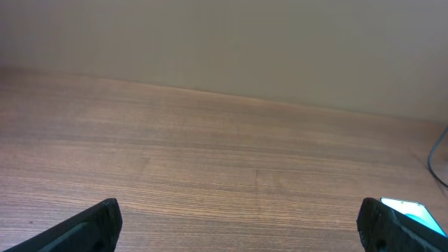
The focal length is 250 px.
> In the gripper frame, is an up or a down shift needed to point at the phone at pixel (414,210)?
down
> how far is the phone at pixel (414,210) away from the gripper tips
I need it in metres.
0.377
